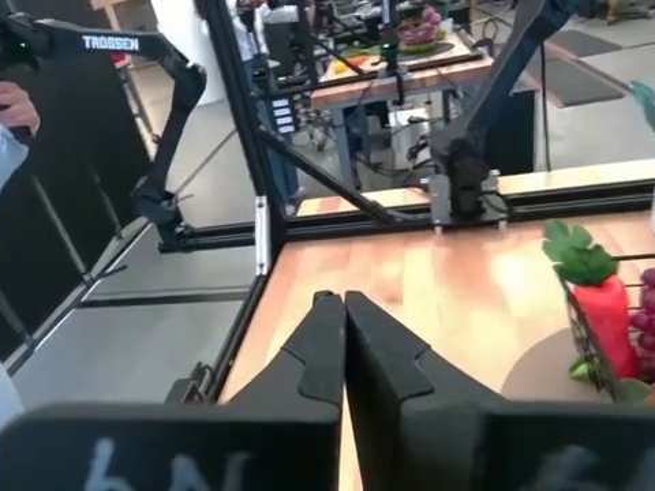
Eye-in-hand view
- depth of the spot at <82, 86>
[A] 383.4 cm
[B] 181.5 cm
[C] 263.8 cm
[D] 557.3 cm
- C
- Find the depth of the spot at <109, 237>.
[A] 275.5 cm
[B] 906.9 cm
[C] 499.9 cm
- A
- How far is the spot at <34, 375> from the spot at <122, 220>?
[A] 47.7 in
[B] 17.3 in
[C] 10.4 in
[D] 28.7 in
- A
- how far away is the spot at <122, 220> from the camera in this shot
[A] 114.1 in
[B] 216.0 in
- A
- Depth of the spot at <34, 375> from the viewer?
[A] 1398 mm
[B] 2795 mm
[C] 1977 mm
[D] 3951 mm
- C
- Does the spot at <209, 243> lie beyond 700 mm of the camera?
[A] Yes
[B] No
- A
